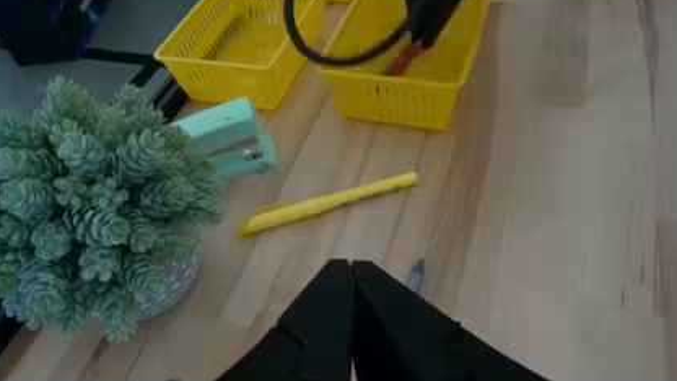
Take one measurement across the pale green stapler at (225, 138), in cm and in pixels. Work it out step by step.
Physical size ≈ 5.6 cm
Opposite edges: (213, 108), (240, 174)
Apparent size = √((240 - 213)² + (174 - 108)²) = 71 px
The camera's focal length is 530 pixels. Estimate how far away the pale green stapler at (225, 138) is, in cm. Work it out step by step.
Distance = focal length × physical size / apparent size = 530 × 5.6 / 71 = 41.8 cm
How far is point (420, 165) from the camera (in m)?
0.40
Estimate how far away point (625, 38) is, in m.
0.47
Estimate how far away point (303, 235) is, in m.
0.37
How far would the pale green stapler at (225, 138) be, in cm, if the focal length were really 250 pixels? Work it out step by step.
Distance = focal length × physical size / apparent size = 250 × 5.6 / 71 = 19.7 cm
